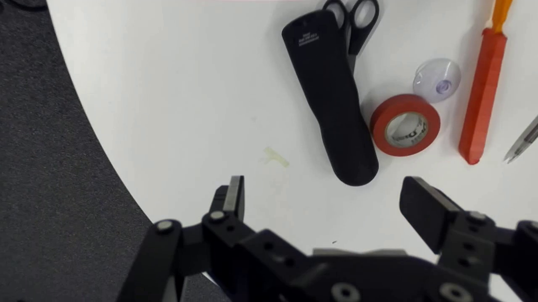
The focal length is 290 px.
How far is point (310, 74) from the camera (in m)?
0.271
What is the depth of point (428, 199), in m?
0.132
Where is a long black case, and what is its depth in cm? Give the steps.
Pixel: (332, 96)
Edge pixels: (310, 108), (357, 91)
Apparent size = √((357 − 310)² + (108 − 91)²) = 50 px
Real size ≈ 4.7 cm
Depth = focal length × real size ÷ apparent size = 290 × 4.7 ÷ 50 = 27.3 cm
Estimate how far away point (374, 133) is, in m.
0.305
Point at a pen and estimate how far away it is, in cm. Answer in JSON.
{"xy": [523, 141], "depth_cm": 31.3}
